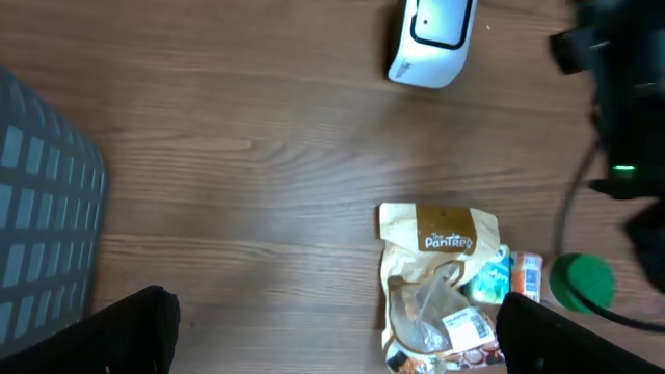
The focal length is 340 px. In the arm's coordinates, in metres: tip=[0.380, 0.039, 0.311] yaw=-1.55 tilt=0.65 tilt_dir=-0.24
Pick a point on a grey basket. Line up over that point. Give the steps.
Grey basket: pixel (42, 239)
Spot straight below the gripper: (280, 260)
Offset right in the image ≈ -0.180 m
Offset up in the image ≈ 0.019 m
Image right, in the arm's axes = (cos(yaw), sin(yaw)) = (cos(-1.55), sin(-1.55)) = (0.021, -1.000)
Image up, in the arm's axes = (-sin(yaw), cos(yaw)) = (1.000, 0.021)
Move = offset right × image right + offset up × image up = -0.180 × (0.021, -1.000) + 0.019 × (1.000, 0.021) = (0.015, 0.180) m
Goal = tip + move = (0.380, 0.039) + (0.015, 0.180) = (0.395, 0.219) m
Length of the move = √(0.015² + 0.180²) = 0.181 m
Already lined up (within 0.02 m)? 0.181 ≥ 0.02, so no
